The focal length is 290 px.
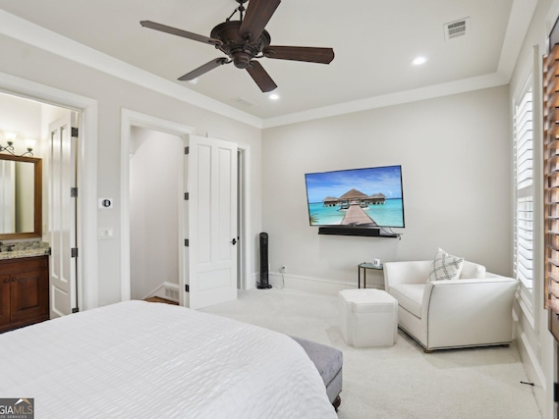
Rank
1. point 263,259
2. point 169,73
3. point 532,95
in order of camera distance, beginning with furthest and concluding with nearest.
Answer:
point 263,259 > point 169,73 > point 532,95

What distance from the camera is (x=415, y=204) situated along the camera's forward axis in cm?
393

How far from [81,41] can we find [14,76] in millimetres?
664

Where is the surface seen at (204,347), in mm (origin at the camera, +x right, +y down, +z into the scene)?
(-370, 690, 1474)

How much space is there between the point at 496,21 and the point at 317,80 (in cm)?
181

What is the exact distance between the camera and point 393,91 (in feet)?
13.0

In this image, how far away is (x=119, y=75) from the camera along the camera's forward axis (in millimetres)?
3206

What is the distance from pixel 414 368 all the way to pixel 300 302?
198cm

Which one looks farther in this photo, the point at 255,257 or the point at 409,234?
the point at 255,257

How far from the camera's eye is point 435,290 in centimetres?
263

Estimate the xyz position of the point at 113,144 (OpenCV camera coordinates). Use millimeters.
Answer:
(-1763, -690, 3170)

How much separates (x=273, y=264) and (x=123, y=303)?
3197mm

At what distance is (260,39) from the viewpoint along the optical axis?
7.18ft

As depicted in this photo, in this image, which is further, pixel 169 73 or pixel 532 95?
pixel 169 73

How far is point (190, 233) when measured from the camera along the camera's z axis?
12.6 ft

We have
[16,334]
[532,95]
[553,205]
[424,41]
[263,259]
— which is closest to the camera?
[553,205]

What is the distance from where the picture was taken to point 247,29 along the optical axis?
191 cm

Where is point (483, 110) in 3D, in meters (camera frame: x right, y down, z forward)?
(2.47, -1.20, 3.50)

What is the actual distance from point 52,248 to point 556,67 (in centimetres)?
435

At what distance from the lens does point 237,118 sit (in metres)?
4.75

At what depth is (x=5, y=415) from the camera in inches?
40.7

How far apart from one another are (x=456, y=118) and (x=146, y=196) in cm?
465

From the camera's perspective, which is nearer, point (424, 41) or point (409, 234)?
point (424, 41)
